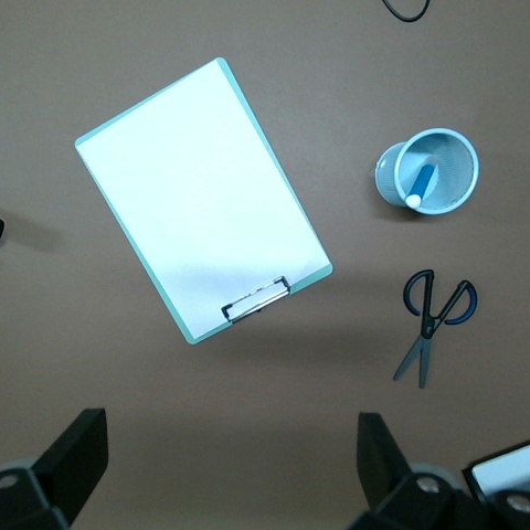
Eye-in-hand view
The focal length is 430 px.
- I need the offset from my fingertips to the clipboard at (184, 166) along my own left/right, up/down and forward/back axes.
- I'd say 3.4 inches left, 5.7 inches up and 16.0 inches forward.
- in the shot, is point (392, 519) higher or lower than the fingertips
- In the shot, point (392, 519) appears lower than the fingertips.
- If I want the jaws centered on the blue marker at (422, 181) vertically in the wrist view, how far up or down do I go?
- Jog 4.6 inches up.
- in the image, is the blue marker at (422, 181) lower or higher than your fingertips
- In the image, the blue marker at (422, 181) appears higher than the fingertips.
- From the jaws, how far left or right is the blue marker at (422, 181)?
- Around 7.4 inches right.
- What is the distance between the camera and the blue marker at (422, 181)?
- The depth is 18.6 inches.
